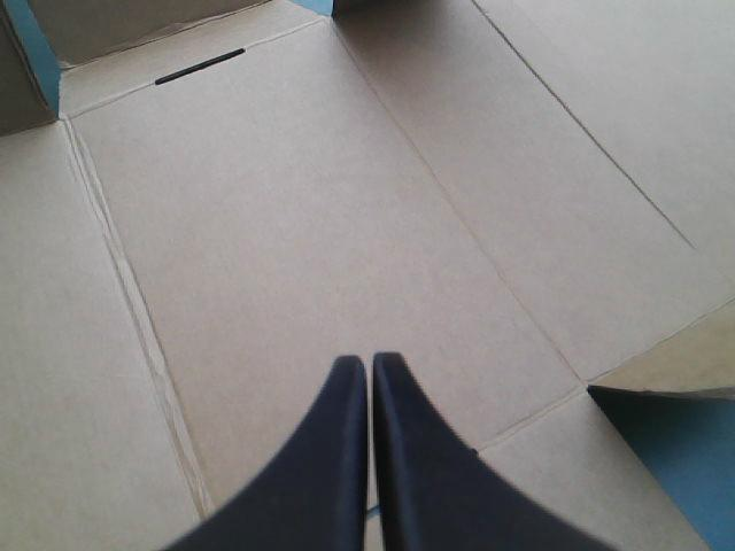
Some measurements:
the board at pixel (346, 207) camera distance: 13.4 inches
greater camera distance (point (520, 452), point (103, 66)): point (103, 66)
point (368, 296) depth (from camera): 12.0 inches
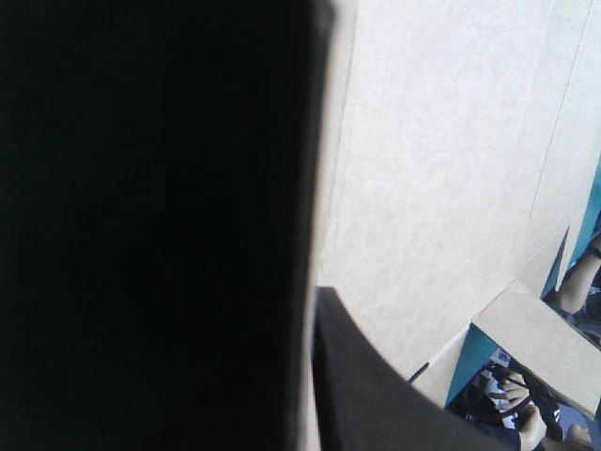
point (236, 382) camera distance: 3.0 inches
greater camera distance (point (331, 302), point (333, 357)): point (331, 302)
point (387, 418) depth (from camera): 2.5 inches
